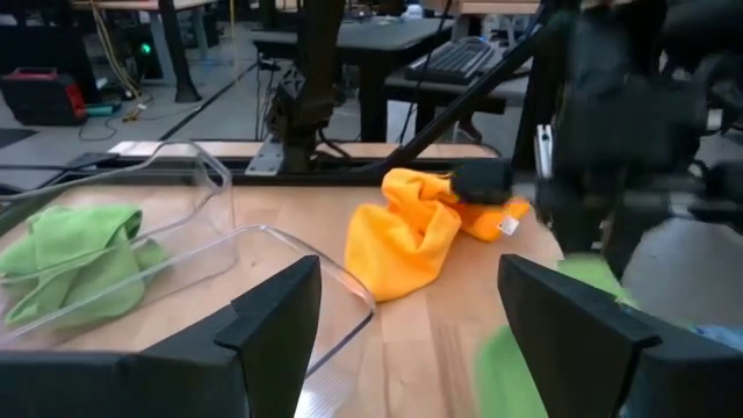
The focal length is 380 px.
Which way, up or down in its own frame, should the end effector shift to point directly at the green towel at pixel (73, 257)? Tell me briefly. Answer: Move the gripper down.
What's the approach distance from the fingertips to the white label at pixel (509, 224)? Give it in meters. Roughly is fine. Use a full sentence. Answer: Measured along the approach axis, the fingertips are short of the white label at pixel (509, 224) by 0.34 m.
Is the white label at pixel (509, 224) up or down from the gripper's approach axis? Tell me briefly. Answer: It's down in the gripper's frame.
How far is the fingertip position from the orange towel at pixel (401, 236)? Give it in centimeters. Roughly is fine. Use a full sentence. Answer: Right now, the orange towel at pixel (401, 236) is 32 cm from the gripper tips.
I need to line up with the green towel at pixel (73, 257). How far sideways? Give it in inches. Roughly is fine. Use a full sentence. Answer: The arm's lateral step to align the jaws with the green towel at pixel (73, 257) is 12 in to the left.
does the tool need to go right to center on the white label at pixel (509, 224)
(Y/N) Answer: Y
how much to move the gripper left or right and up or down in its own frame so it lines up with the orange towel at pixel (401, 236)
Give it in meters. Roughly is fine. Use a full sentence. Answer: It's 0.02 m to the right and 0.12 m down in the gripper's frame.
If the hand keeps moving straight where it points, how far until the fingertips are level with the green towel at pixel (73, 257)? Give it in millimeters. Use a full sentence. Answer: The gripper's remaining advance to be level with the green towel at pixel (73, 257) is 225 mm.
